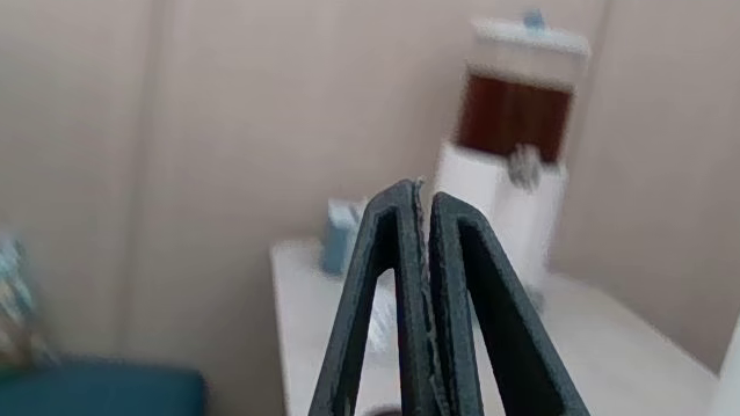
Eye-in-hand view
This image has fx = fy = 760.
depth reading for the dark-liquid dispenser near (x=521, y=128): 1.16 metres
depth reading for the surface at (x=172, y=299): 1.41 metres
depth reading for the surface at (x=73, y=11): 1.22 metres
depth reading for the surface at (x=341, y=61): 1.35 metres
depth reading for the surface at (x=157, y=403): 1.29 metres
